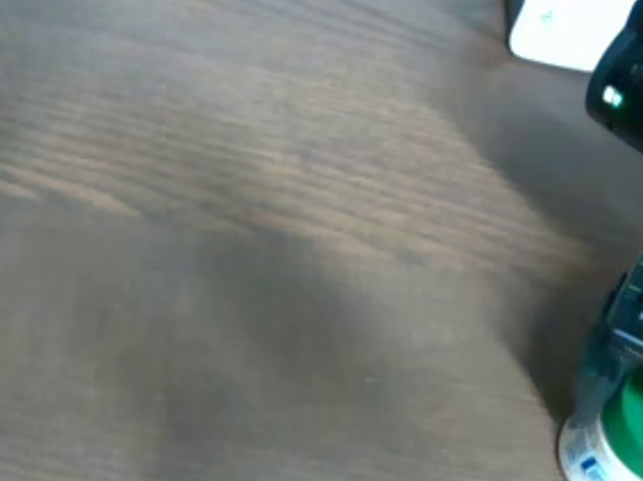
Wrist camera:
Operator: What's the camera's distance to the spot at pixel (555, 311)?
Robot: 0.474 metres
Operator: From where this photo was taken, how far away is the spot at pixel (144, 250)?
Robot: 0.439 metres
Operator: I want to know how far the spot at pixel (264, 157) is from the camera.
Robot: 0.490 metres
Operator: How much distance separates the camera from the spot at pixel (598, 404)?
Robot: 0.356 metres
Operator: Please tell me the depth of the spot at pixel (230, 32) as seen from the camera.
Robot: 0.542 metres
